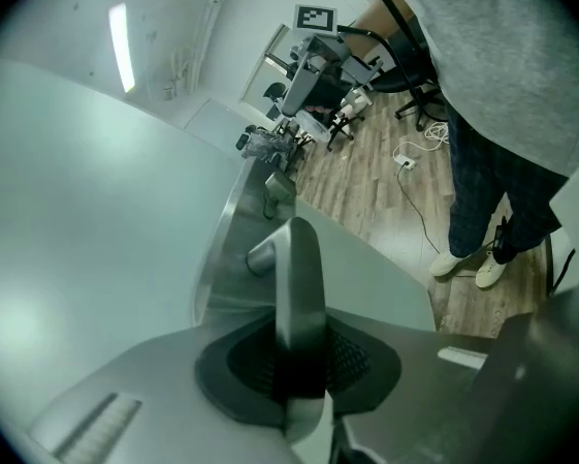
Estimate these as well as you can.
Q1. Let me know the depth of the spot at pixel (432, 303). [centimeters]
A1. 60.3 centimeters

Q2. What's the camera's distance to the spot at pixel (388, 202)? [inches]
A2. 41.9 inches

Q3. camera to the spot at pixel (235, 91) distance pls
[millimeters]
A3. 2703 millimeters

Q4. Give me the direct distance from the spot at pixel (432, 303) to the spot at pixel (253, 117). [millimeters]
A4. 4393 millimeters

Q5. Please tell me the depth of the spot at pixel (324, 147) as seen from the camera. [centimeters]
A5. 225.1 centimeters

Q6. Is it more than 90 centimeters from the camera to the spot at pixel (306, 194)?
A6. Yes

